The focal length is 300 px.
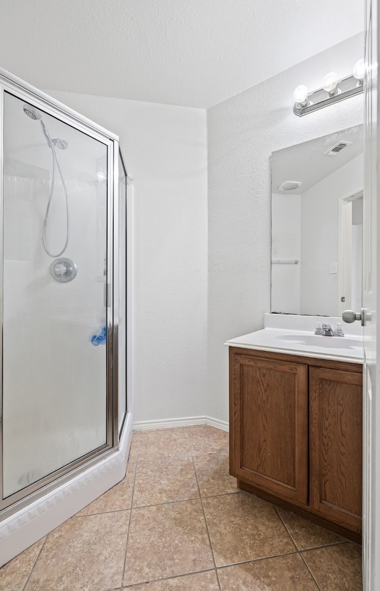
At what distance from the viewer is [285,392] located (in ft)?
4.48

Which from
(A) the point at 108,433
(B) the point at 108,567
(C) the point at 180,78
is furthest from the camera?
(C) the point at 180,78

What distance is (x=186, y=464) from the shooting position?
1858 mm

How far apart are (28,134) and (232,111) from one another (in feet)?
5.00

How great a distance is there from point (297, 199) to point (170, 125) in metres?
1.21

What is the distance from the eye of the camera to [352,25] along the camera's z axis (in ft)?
5.37

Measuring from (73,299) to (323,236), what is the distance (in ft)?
4.94

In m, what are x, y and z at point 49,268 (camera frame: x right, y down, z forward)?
(-0.71, -0.14, 1.51)

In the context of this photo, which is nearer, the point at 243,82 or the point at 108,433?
the point at 108,433

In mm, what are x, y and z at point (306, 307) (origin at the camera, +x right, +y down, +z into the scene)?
(742, 79, 1896)

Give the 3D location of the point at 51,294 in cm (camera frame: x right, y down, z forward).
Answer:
(-71, 0, 152)

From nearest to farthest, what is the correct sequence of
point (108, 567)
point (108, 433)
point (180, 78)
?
point (108, 567), point (108, 433), point (180, 78)

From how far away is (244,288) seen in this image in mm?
2219

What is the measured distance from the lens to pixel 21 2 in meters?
1.54

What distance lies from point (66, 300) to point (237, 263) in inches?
49.0

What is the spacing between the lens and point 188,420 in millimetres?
2406

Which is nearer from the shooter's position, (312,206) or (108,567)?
(108,567)

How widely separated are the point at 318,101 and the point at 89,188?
1.47 meters

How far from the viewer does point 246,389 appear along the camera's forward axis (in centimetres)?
150

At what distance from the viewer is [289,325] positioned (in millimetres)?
1960

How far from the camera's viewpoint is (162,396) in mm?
2383

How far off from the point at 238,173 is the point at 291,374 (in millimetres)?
1546

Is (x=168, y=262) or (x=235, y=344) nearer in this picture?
(x=235, y=344)
